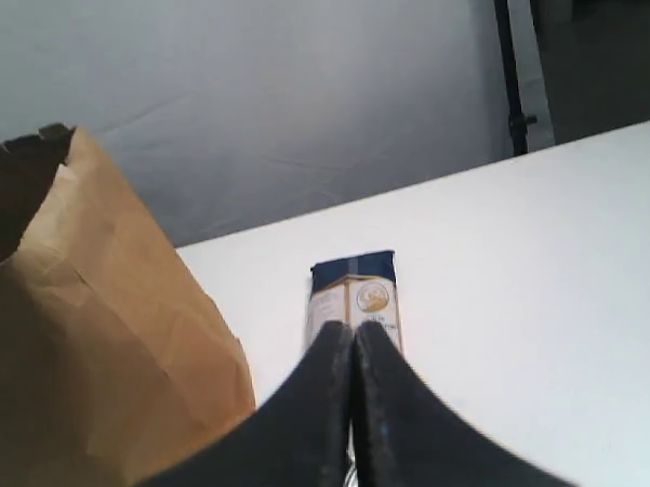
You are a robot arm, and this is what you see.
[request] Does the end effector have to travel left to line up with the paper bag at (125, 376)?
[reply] Yes
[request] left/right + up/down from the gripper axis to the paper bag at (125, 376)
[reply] Left by 5.0 inches, then down by 4.3 inches
